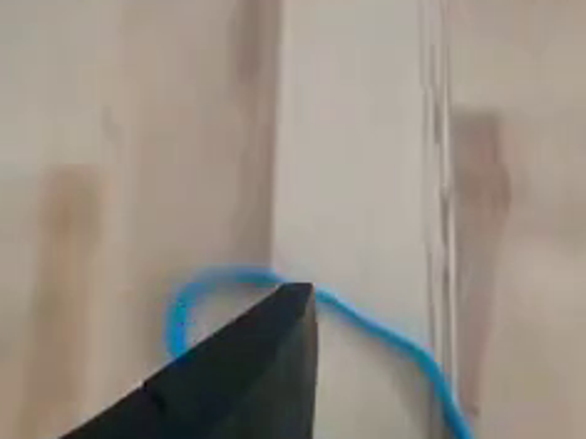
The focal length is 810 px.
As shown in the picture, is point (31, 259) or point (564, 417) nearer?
point (564, 417)

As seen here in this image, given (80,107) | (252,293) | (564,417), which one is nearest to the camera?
(564,417)

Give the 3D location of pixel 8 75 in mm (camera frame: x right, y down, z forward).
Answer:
(-74, -38, 222)

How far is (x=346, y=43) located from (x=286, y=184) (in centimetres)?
4.0

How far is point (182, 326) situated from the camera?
19.6 centimetres

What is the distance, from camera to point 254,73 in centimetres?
21.0

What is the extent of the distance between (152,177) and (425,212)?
0.226 ft

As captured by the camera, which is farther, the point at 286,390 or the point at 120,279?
the point at 120,279

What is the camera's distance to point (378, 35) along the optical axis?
20.6 centimetres

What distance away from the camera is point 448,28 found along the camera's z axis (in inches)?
7.99

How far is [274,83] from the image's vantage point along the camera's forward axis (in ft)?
0.68

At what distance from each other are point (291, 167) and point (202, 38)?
4.4 centimetres

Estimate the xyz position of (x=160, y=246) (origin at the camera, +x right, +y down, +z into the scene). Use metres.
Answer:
(-0.031, 0.006, 0.203)

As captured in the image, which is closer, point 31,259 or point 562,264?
point 562,264

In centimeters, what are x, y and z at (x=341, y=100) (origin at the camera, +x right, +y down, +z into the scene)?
(1.3, -3.0, 20.3)

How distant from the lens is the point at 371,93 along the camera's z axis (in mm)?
203

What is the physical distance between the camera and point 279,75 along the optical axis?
20.8 centimetres

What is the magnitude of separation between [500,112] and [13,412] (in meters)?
0.14

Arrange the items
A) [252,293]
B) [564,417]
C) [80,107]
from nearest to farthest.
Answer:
[564,417]
[252,293]
[80,107]

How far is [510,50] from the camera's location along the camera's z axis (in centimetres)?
19.9

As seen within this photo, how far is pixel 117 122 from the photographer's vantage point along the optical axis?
0.699ft

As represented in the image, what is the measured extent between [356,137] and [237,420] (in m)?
0.14

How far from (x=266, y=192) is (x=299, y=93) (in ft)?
0.09
